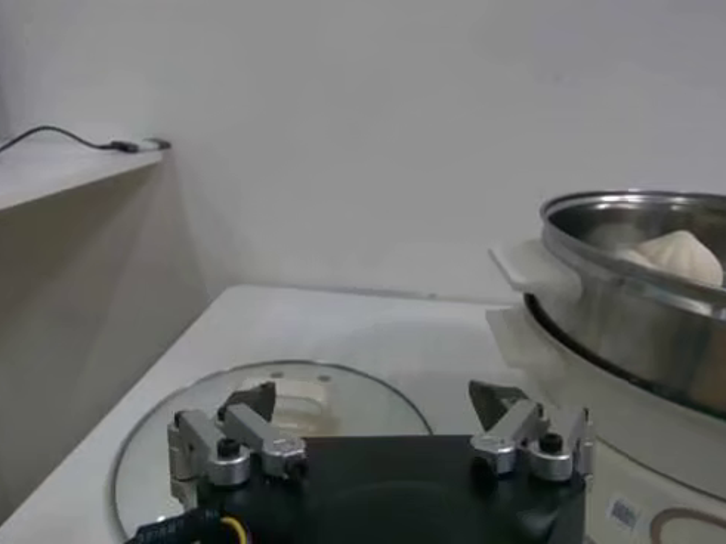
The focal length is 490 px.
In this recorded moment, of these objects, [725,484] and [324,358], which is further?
[324,358]

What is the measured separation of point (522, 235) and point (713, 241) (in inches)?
10.26

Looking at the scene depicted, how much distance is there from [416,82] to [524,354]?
427 mm

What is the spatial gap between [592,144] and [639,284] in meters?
0.432

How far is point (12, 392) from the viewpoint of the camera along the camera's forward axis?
36.24 inches

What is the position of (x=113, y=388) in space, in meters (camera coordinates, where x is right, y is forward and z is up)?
(-0.469, 0.890, -0.217)

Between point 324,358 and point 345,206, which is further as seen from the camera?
point 345,206

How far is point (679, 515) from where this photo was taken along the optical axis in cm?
29.7

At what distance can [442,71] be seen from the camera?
2.087 ft

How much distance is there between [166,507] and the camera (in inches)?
14.72

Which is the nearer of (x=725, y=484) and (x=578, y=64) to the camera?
(x=725, y=484)

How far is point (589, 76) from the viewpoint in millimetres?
618

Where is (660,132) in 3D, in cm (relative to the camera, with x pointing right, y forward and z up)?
(38.2, 63.2, 17.9)

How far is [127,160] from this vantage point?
61.9 centimetres

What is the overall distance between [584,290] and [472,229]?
1.314ft

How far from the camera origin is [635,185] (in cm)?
65.9

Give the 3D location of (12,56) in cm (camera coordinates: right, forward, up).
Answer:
(-51.3, 69.1, 31.4)

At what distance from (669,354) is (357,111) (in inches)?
19.94

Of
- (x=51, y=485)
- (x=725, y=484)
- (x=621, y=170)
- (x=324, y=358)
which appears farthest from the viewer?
(x=621, y=170)

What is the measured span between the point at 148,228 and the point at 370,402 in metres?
0.483

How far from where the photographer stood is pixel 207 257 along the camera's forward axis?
0.773m

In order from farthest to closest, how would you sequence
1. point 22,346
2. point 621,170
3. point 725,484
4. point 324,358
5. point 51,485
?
1. point 22,346
2. point 621,170
3. point 324,358
4. point 51,485
5. point 725,484

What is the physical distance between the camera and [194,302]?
2.640ft
